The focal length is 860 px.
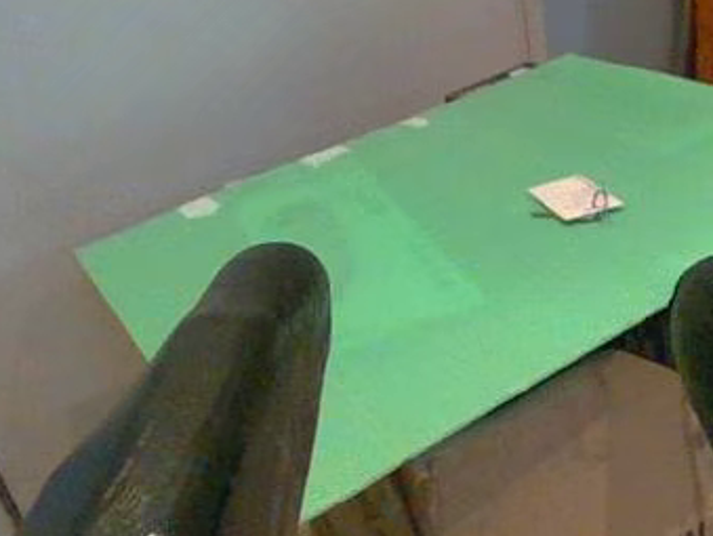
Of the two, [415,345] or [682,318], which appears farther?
[415,345]

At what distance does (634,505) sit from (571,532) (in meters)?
0.062

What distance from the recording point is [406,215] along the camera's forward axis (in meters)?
0.692

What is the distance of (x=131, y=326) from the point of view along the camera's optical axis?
63.0cm

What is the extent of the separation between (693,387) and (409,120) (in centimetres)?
80.4

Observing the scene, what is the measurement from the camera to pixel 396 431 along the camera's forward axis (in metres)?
0.471

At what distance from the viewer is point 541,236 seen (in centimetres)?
61.5

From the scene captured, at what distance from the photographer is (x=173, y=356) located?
0.078m

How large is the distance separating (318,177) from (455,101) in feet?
0.639

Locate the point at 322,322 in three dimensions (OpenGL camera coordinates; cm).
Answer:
(-0.4, -0.6, -10.3)

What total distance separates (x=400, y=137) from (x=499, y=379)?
41.0 cm

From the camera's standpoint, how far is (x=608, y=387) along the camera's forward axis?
571 mm

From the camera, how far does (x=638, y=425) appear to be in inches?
23.64

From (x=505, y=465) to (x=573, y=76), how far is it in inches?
19.87

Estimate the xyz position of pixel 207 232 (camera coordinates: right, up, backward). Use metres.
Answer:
(-0.125, 0.031, -0.753)

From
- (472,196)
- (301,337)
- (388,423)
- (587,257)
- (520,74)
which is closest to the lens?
(301,337)

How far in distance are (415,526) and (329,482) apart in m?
0.126

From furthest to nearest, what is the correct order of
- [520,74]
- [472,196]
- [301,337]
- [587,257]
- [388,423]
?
[520,74] → [472,196] → [587,257] → [388,423] → [301,337]

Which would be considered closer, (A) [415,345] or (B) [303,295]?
(B) [303,295]

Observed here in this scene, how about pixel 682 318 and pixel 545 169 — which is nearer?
pixel 682 318

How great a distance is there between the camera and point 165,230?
778 millimetres

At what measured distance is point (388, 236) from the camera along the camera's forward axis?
663 mm

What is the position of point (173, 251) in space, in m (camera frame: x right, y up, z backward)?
(-0.149, 0.015, -0.733)
